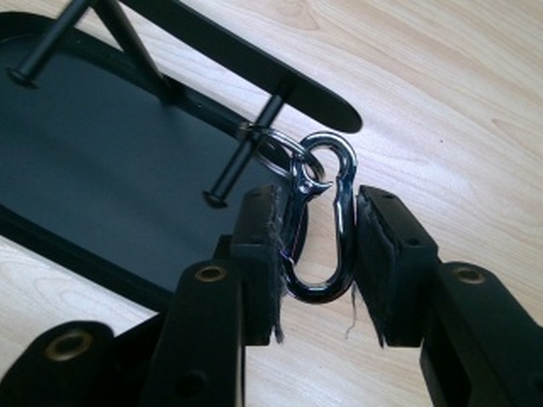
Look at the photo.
- Point to the silver carabiner. If it isn't there, say "skip".
= (321,223)
